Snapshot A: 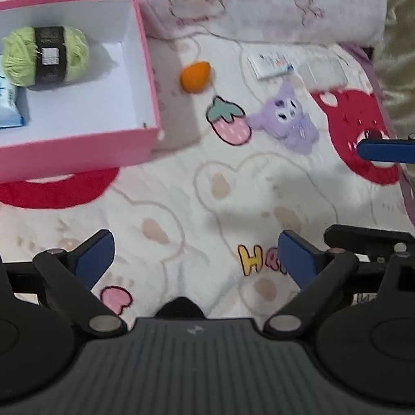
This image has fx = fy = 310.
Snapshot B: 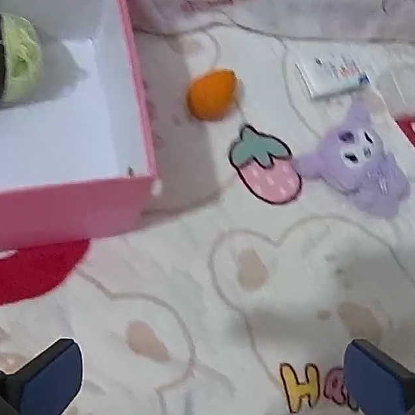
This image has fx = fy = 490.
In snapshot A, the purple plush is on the right.
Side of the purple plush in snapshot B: right.
